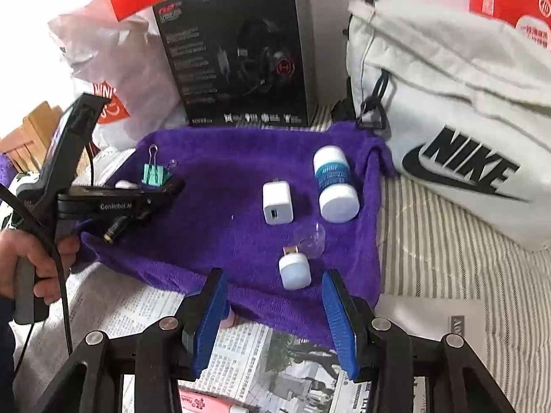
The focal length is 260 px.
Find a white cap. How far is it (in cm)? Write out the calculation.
Position in the image: (340, 203)
Edge pixels: (319, 207), (358, 199)
Size in the image = √((358 - 319)² + (207 - 199)²) = 40 px
Physical size ≈ 3.5 cm
Distance from the camera = focal length · physical size / size in the image = 260 · 3.5 / 40 = 22.8 cm
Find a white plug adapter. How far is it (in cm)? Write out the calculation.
Position in the image: (277, 203)
Edge pixels: (274, 181), (280, 224)
Size in the image = √((280 - 274)² + (224 - 181)²) = 43 px
Physical size ≈ 4.1 cm
Distance from the camera = focal length · physical size / size in the image = 260 · 4.1 / 43 = 24.8 cm
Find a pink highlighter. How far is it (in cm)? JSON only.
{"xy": [196, 402], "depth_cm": 13.8}
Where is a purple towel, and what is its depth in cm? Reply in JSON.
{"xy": [215, 224], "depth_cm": 25.9}
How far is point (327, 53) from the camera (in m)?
0.349
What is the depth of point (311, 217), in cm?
24.6
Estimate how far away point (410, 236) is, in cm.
22.1
